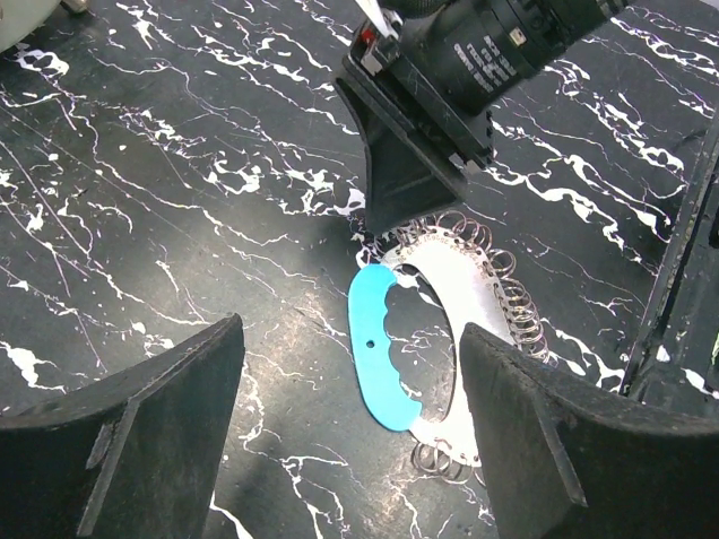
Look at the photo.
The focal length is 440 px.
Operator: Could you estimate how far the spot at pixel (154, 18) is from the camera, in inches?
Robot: Approx. 15.5 inches
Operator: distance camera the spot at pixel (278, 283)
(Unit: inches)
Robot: Approx. 12.4 inches
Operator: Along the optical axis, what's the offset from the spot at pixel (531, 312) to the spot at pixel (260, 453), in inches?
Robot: Approx. -2.6 inches
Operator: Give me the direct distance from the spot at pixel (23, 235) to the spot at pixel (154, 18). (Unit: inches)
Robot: Approx. 9.0 inches
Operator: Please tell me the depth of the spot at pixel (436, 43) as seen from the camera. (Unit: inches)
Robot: Approx. 8.6 inches
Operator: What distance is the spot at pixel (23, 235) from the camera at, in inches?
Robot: Approx. 11.8 inches
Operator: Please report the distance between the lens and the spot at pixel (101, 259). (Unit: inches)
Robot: Approx. 11.8 inches
